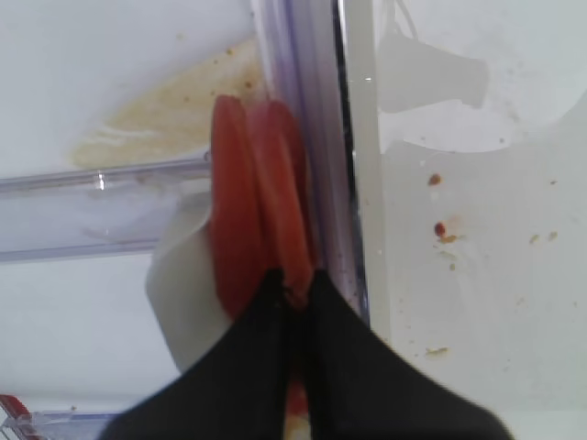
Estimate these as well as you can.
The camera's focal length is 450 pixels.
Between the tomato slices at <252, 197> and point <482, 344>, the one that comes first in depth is the tomato slices at <252, 197>.
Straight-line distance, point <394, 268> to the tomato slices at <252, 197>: 7.9 centimeters.
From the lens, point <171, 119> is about 14.4 centimeters away.
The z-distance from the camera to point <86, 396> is 22.2 centimeters.
